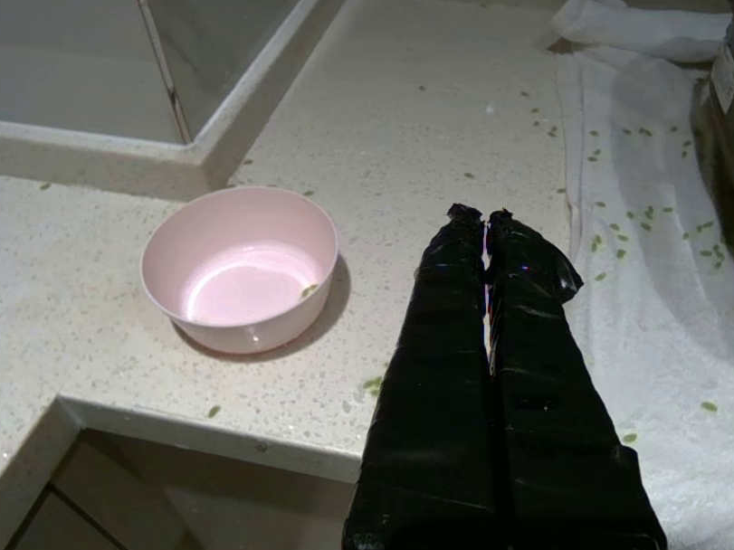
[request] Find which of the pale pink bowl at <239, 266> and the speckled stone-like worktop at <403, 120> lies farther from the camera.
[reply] The speckled stone-like worktop.
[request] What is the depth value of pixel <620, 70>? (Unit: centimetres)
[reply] 57.5 centimetres.
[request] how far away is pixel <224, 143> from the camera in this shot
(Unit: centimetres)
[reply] 47.1 centimetres.
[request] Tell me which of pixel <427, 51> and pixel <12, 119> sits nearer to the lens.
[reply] Pixel <12, 119>.
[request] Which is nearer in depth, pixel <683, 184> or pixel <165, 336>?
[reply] Pixel <165, 336>.
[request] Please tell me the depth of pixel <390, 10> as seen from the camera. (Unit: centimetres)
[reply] 70.3 centimetres.
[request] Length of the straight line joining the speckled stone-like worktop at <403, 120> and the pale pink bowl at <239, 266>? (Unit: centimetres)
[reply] 21.9 centimetres.
